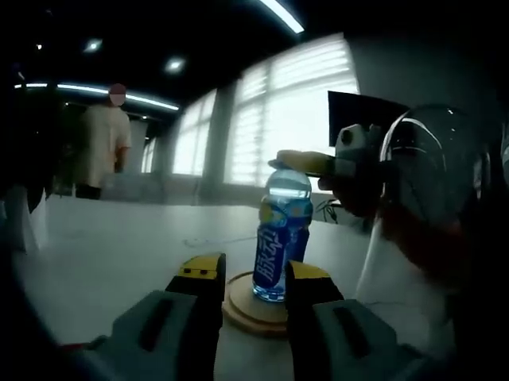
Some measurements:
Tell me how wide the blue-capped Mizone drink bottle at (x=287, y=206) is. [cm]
Maybe 6.3 centimeters.
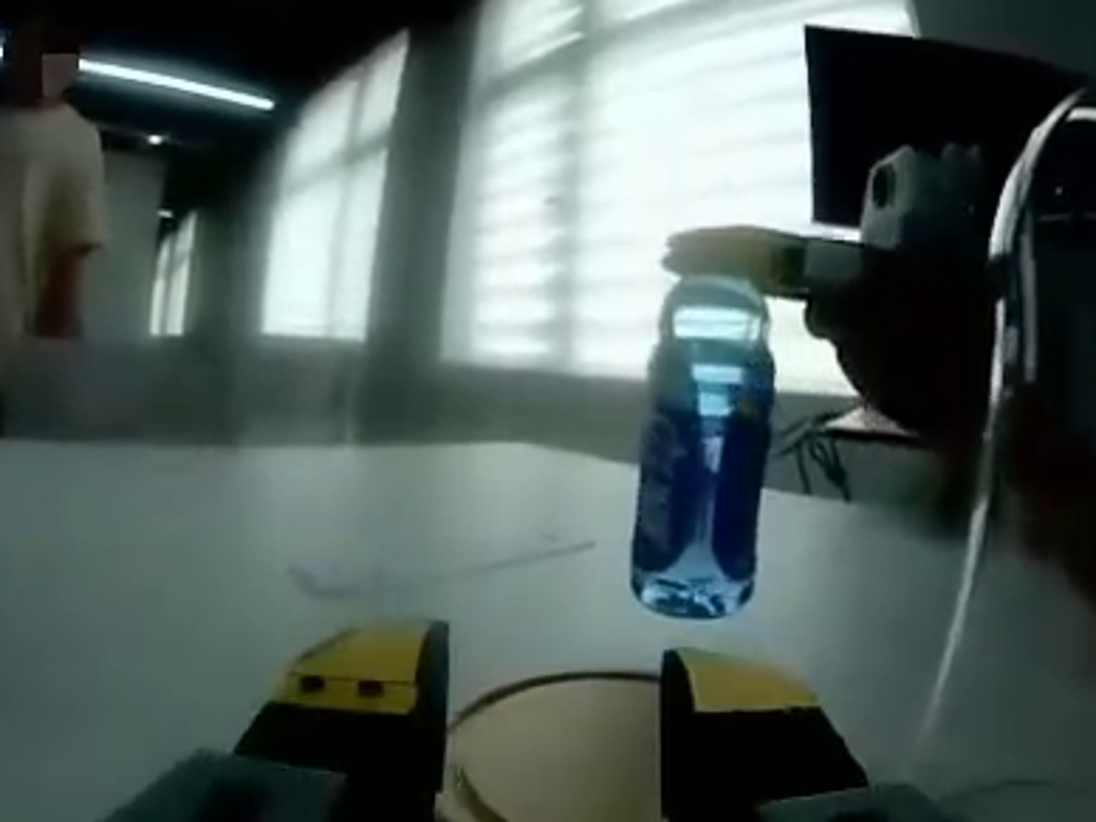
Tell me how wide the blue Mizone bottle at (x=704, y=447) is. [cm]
Maybe 6.3 centimeters.
